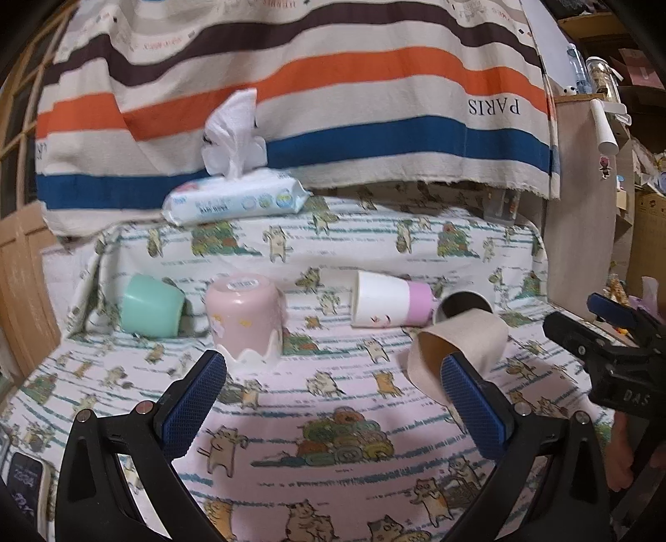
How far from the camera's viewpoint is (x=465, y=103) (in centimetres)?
35.3

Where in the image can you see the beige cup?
(458, 346)

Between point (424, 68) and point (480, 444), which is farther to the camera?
point (424, 68)

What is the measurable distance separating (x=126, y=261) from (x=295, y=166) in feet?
1.114

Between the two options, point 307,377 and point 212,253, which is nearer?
point 307,377

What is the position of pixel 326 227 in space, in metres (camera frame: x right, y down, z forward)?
(-0.007, -0.076, 0.376)

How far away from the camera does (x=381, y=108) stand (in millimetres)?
363

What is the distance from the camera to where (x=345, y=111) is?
1.205 feet

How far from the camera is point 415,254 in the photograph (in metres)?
0.408

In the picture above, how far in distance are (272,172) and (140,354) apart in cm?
33.2

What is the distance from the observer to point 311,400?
230mm

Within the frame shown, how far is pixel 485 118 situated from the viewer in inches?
14.72

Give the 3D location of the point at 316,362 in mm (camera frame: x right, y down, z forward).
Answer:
(-18, 98, 289)

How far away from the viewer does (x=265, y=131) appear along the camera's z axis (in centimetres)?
37.9

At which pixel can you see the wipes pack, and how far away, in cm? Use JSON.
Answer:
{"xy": [235, 200], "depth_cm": 33.1}

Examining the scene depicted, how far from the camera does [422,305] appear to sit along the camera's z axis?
1.107 ft

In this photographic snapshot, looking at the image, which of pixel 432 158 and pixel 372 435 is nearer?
pixel 372 435

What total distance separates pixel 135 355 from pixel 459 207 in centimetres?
68.7

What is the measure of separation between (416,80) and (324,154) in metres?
0.213
